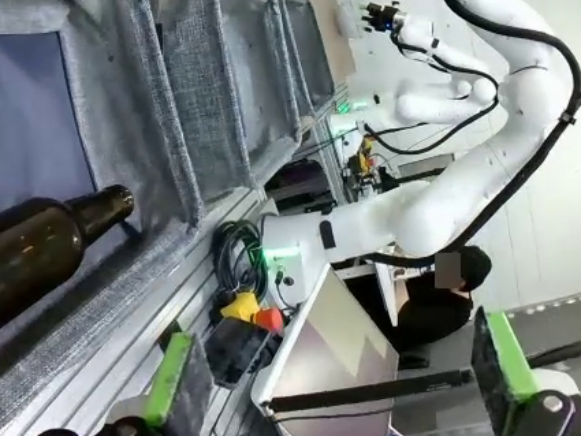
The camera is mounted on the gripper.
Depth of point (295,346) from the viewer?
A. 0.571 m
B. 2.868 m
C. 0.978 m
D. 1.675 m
C.
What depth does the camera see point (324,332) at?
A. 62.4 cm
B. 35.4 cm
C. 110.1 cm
C.
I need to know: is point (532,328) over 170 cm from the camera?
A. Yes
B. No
A.
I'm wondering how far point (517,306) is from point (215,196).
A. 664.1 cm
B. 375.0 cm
B.
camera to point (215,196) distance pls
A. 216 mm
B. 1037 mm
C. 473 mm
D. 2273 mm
C.
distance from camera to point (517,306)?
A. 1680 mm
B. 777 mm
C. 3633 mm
C.
